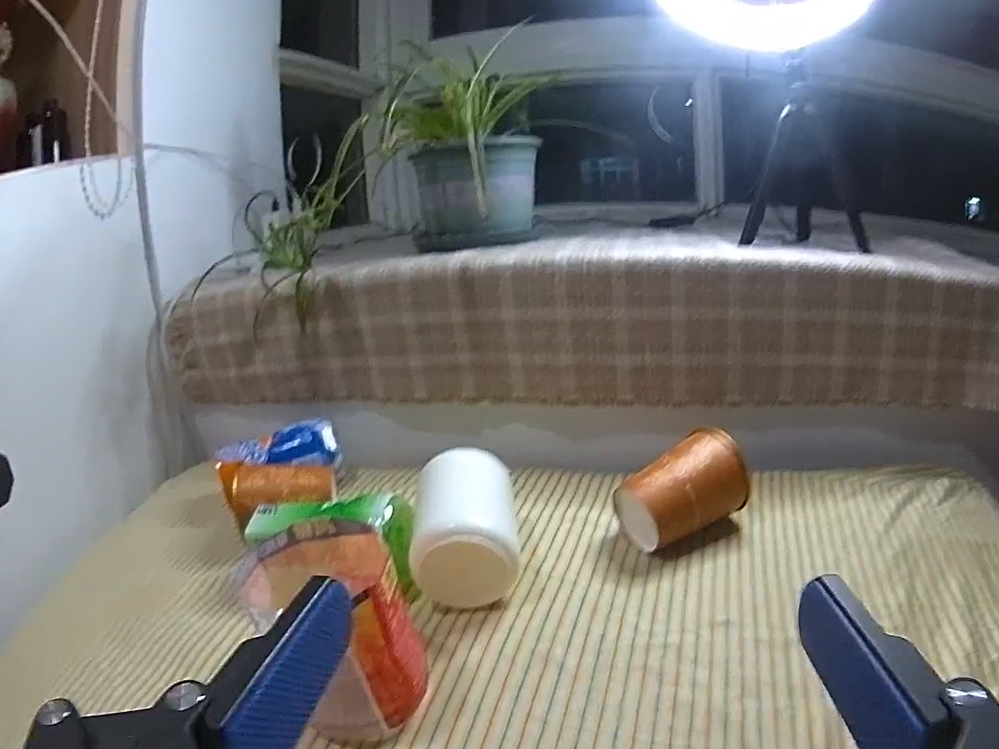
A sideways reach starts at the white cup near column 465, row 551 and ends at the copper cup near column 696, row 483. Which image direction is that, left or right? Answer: right
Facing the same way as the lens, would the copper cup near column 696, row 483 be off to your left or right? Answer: right
